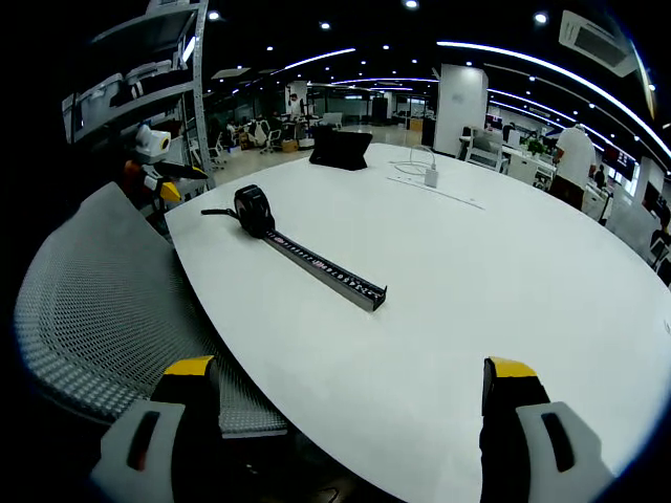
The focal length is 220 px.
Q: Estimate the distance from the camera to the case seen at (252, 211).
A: 13.9 in
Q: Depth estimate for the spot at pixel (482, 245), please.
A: 13.8 in
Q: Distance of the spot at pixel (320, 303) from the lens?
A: 10.3 in
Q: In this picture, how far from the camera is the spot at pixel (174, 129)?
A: 34.9 in
